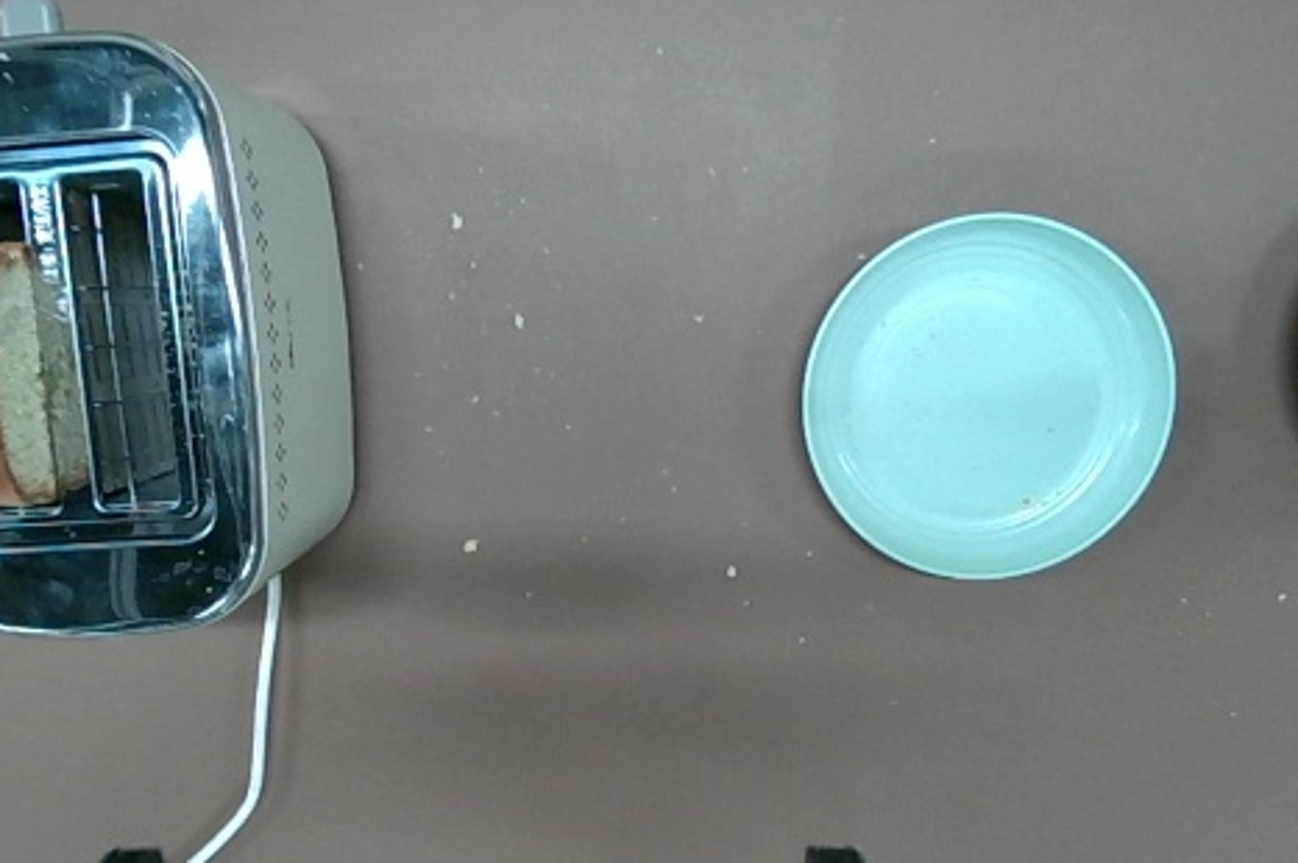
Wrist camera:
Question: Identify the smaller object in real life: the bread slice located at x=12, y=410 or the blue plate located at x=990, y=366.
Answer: the bread slice

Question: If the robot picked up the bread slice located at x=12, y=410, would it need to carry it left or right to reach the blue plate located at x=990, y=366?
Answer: right

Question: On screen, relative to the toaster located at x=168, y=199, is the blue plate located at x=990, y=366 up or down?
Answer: down

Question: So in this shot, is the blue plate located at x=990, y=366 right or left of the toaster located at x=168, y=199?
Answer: right

